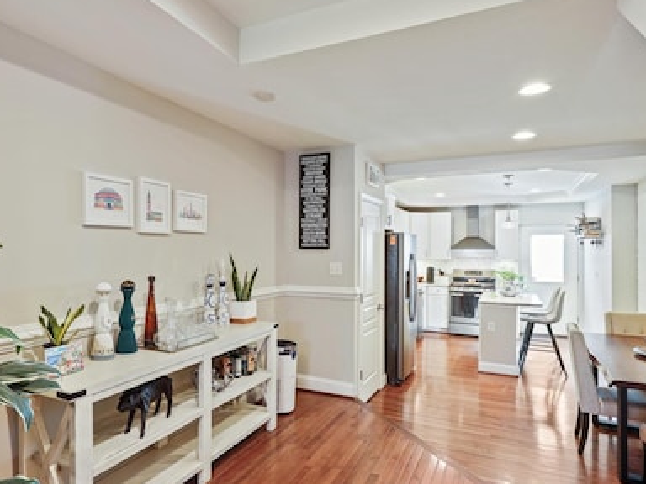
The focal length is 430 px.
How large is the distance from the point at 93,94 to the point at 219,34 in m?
0.76

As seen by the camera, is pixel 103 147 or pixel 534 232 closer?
pixel 103 147

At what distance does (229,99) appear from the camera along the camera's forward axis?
2756mm

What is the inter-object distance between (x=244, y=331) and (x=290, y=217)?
1529mm

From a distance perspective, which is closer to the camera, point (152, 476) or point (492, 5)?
point (492, 5)

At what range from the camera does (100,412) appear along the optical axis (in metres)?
2.22

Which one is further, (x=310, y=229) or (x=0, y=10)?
(x=310, y=229)

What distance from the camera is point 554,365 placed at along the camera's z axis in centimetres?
568

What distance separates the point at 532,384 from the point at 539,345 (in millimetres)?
2258

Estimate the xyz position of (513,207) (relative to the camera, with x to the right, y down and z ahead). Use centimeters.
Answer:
(321, -58, 788)

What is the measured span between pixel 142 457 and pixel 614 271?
5600 millimetres

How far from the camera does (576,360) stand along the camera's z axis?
122 inches

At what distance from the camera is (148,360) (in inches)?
81.4

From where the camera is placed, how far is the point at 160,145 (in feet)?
8.72

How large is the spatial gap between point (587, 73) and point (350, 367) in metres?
2.74

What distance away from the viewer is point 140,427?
209cm

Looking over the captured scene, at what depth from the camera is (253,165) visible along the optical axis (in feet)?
12.2

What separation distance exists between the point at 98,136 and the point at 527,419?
152 inches

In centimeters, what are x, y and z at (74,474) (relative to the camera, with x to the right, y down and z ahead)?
(-99, 92, 160)

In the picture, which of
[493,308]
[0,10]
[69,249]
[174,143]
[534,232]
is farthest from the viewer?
[534,232]

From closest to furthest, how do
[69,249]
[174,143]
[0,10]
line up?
[0,10] → [69,249] → [174,143]

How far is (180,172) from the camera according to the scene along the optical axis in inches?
112

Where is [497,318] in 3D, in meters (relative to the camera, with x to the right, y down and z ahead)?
(2.00, 0.91, 5.33)
